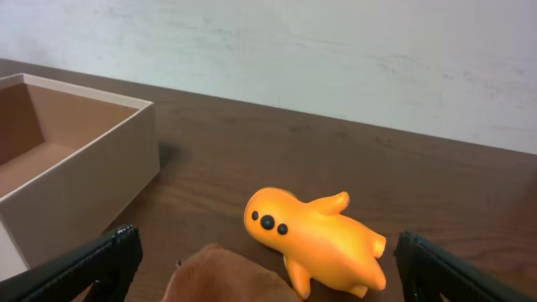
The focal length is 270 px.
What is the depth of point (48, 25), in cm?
59.3
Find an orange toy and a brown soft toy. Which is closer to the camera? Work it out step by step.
Orange toy: at (329, 246), depth ~ 23.6 cm
Brown soft toy: at (216, 277), depth ~ 19.3 cm
Depths: 19.3 < 23.6
Closer: brown soft toy
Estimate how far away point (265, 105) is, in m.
0.623
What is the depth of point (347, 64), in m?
0.550
